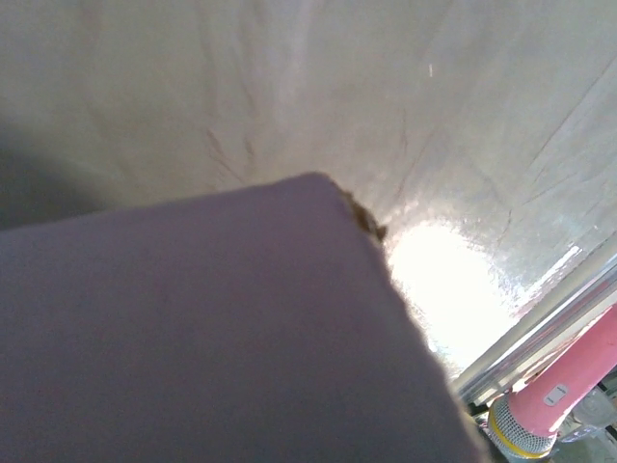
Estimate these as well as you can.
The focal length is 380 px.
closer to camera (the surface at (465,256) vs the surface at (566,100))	surface at (566,100)
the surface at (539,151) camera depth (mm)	90
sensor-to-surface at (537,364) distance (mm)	286
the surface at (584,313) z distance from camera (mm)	222
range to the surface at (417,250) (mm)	101
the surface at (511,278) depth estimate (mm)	147
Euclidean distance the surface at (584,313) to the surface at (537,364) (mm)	83
